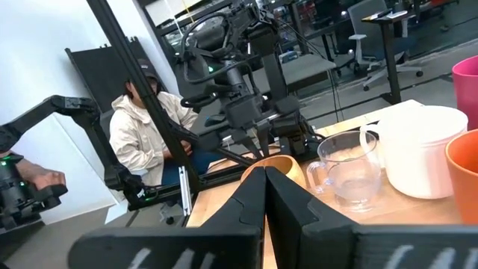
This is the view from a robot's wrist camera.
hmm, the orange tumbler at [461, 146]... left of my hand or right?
Easy: right.
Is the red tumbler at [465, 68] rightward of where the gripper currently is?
Yes
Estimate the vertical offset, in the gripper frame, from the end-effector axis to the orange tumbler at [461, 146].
The gripper should go 32 millimeters down.
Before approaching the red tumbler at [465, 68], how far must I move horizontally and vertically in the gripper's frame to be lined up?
Move the gripper 252 millimeters right and 30 millimeters up.
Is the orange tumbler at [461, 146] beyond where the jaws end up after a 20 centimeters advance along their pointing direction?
No
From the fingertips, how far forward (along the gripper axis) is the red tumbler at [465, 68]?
Looks like 200 millimeters.
